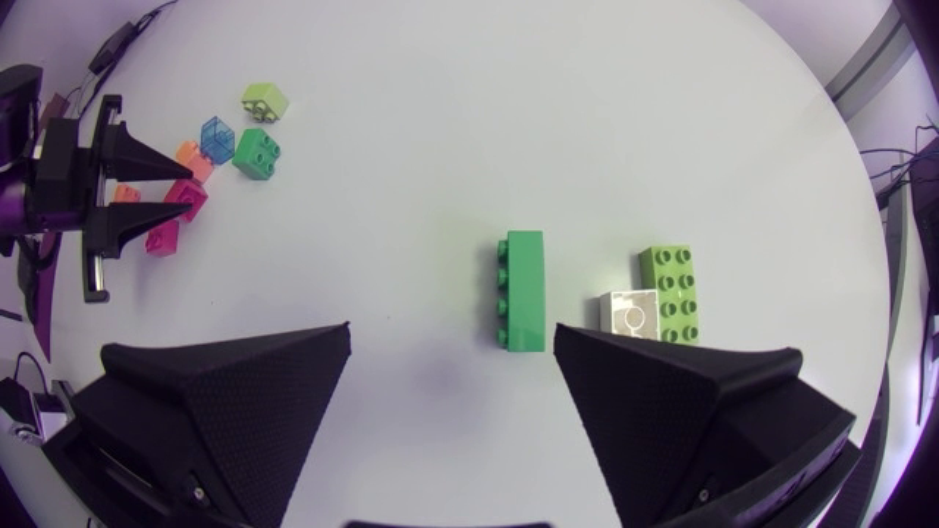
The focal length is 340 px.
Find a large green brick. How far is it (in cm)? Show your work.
Position in the image: (523, 288)
Edges: (520, 231), (520, 351)
Size in pixels = 351 − 231 = 120 px
True size ≈ 6.1 cm
Distance = focal length × true size ÷ size in pixels = 340 × 6.1 ÷ 120 = 17.3 cm
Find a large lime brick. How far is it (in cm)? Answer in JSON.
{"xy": [675, 286], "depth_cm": 16.8}
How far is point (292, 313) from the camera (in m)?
0.20
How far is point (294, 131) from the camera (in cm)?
24.4
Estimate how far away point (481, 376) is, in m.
0.18
